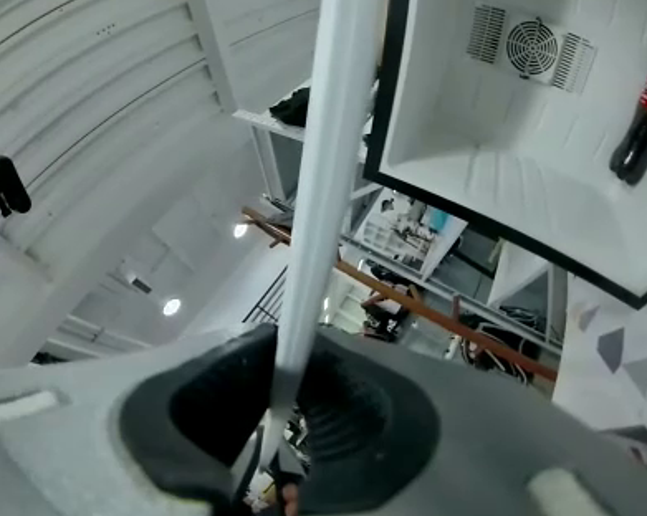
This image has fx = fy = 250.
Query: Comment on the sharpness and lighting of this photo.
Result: The photo is somewhat soft and low in detail, with cool, muted lighting and a few bright ceiling lights.
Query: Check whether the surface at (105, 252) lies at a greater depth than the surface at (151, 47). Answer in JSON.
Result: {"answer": true}
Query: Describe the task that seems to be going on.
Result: The gripper seems to be reaching toward or handling something near an open, white-lined fridge or cooler, though the exact task isn't clear.
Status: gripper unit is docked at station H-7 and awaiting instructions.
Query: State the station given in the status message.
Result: The gripper unit is docked at station H-7.
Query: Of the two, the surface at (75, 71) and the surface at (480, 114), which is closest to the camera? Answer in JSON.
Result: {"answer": "surface at (480, 114)"}
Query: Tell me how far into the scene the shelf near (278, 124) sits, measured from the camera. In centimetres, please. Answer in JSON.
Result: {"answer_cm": 86.9}
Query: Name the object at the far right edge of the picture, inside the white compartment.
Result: A dark bottle with red on it
